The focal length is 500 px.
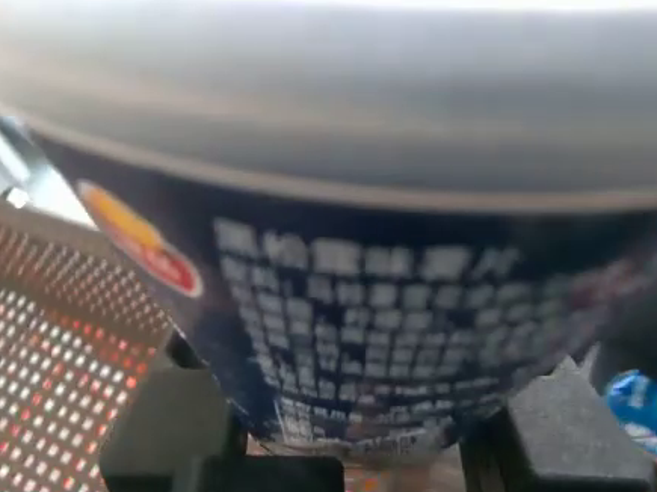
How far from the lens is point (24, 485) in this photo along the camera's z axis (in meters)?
0.286

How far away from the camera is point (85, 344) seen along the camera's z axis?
338mm

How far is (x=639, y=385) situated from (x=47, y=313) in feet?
1.743

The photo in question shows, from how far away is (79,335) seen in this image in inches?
13.49

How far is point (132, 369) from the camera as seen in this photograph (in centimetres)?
32.3

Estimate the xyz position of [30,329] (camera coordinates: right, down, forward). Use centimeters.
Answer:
(-21.7, 6.1, 34.7)

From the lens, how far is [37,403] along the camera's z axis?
31.5 cm

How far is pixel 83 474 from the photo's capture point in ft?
0.941

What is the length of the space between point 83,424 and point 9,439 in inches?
1.95

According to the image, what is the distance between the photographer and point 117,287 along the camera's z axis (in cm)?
30.2

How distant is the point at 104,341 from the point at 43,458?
0.080 m

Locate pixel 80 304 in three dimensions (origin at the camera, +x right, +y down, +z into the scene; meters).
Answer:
(-0.172, 0.040, 0.334)

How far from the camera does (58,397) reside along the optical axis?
31.6 centimetres

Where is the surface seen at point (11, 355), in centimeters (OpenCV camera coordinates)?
(-22.4, 7.8, 33.6)

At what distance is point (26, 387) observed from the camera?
0.322 m
